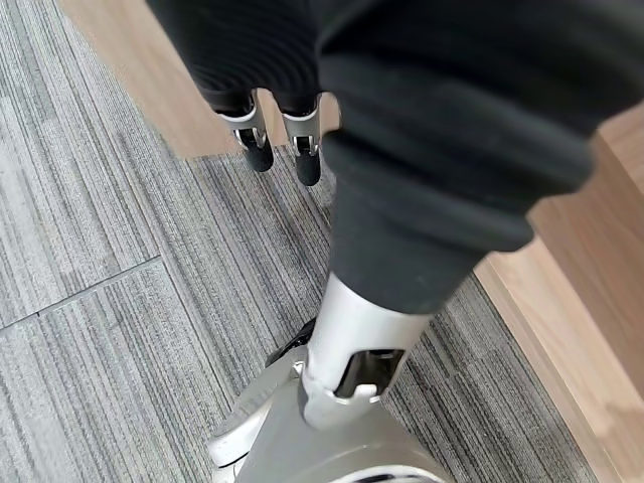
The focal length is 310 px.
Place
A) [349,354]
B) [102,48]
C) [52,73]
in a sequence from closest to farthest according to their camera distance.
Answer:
[349,354] < [102,48] < [52,73]

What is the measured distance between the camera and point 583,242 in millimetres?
541

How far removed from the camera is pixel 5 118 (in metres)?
0.613

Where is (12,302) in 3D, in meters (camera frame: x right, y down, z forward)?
(-0.558, 0.078, 0.551)

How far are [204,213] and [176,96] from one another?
0.702 ft

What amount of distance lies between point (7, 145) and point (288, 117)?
0.772m

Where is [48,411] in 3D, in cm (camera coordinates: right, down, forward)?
(-46.7, 25.5, 52.0)

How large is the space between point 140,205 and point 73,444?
417 millimetres

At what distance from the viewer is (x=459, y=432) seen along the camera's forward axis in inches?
21.26

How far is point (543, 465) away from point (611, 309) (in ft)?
0.939

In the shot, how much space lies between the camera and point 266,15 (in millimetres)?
73

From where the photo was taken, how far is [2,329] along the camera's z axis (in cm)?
54.1

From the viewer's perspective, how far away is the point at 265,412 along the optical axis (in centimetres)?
24.5

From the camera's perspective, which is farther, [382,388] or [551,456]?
[551,456]

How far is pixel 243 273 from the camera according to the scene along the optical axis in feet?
1.903

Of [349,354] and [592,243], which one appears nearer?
[349,354]

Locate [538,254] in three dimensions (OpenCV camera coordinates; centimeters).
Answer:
(35.6, -0.7, 53.8)

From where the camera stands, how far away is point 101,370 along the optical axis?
21.14 inches

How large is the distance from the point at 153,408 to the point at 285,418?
1.676 ft

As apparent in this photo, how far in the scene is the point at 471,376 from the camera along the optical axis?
1.834 ft

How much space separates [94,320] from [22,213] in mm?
248

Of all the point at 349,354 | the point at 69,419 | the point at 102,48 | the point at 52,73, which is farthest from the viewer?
the point at 52,73

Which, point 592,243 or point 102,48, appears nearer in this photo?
point 102,48
